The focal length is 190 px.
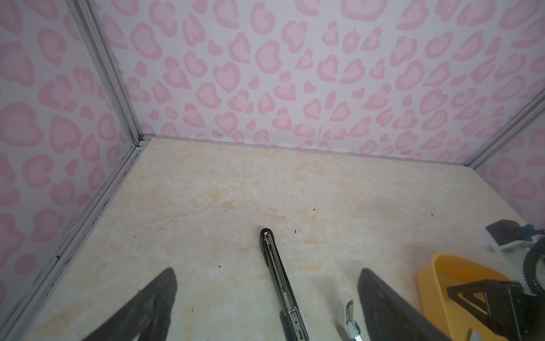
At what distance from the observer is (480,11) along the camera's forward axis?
428mm

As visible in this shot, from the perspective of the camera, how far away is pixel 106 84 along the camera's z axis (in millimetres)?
492

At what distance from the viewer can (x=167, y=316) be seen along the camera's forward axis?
0.282 feet

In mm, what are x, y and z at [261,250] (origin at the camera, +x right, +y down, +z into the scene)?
(-9, 158, 401)

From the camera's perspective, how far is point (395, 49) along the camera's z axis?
47.6cm

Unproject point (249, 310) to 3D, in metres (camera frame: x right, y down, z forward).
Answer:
(-0.026, 0.227, 0.329)

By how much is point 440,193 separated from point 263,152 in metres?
0.551

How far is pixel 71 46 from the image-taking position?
15.88 inches

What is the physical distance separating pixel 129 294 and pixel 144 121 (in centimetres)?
46.5

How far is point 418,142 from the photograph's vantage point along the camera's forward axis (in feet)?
2.165

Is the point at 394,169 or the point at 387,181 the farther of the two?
the point at 394,169

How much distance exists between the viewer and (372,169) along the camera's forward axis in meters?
0.614

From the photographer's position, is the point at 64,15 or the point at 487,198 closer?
the point at 64,15

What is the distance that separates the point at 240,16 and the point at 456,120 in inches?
27.85

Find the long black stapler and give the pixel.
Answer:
(277, 266)

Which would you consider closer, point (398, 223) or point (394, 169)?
point (398, 223)

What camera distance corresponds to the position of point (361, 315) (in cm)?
34.4

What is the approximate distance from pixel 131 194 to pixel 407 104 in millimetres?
791
